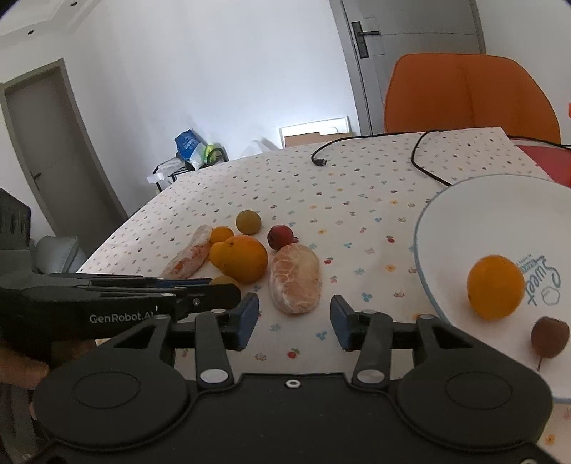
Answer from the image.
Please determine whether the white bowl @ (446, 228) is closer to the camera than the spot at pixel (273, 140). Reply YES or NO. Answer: YES.
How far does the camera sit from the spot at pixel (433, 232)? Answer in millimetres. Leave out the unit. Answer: 157
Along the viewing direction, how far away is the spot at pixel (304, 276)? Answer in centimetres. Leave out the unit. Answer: 18.3
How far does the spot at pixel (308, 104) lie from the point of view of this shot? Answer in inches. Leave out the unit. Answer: 59.1
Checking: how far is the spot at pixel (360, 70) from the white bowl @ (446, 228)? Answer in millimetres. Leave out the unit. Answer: 1474
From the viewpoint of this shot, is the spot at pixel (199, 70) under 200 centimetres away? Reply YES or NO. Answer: YES.
